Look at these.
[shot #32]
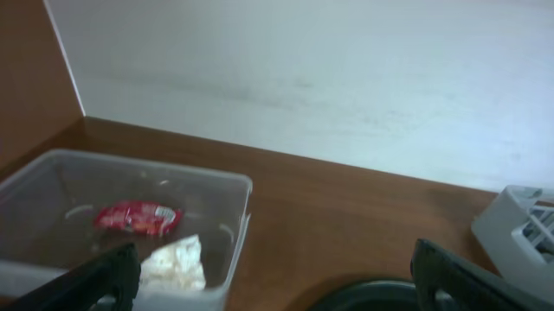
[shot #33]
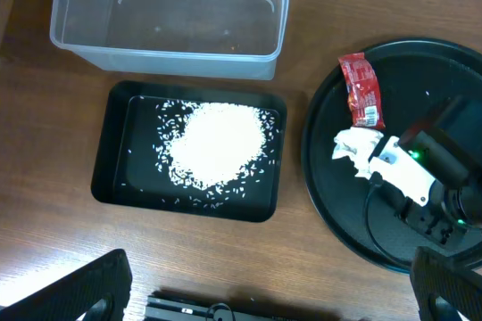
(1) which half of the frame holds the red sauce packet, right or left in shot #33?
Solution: right
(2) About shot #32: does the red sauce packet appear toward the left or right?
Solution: left
